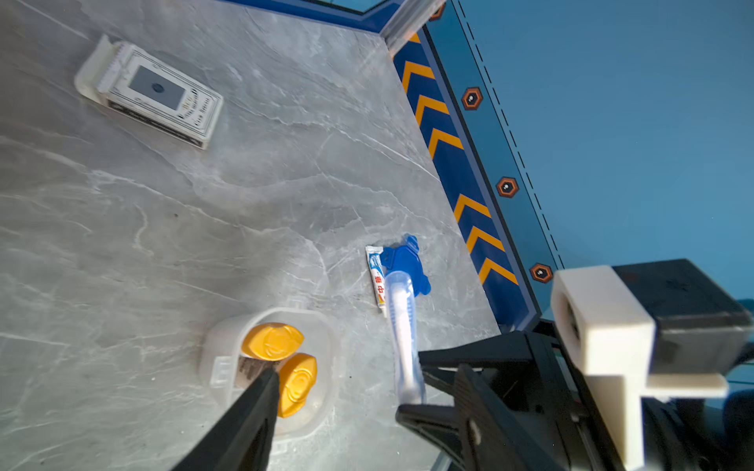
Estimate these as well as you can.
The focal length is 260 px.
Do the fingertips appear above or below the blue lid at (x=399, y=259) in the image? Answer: below
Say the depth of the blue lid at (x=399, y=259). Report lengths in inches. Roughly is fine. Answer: 18
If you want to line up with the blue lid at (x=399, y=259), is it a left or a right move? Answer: right
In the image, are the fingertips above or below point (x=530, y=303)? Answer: below
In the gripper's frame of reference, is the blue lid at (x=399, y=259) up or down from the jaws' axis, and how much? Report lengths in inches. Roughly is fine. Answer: 6 down
